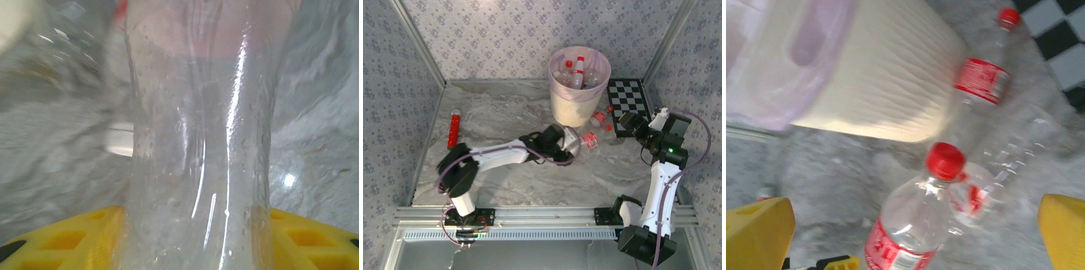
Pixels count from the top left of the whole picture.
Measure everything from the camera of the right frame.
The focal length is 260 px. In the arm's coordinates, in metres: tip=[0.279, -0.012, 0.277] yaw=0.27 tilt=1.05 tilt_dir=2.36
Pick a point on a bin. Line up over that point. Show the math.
Bin: pixel (879, 83)
Where the gripper would land: (1080, 214)
Offset right in the picture ~ -0.129 m
Offset up in the picture ~ 0.141 m
Picture right, in the arm's axes = (cos(yaw), sin(yaw)) = (cos(0.27), sin(0.27)) = (0.964, 0.267)
Picture up, in the arm's axes = (-sin(yaw), cos(yaw)) = (-0.267, 0.964)
Move = offset right * picture right + offset up * picture up = -0.129 * (0.964, 0.267) + 0.141 * (-0.267, 0.964) = (-0.162, 0.101) m
Target = tip + move = (0.279, -0.012) + (-0.162, 0.101) = (0.117, 0.089) m
Length of the move = sqrt((-0.162)**2 + 0.101**2) = 0.191 m
Already lined up (within 0.02 m)? 0.191 >= 0.02, so no
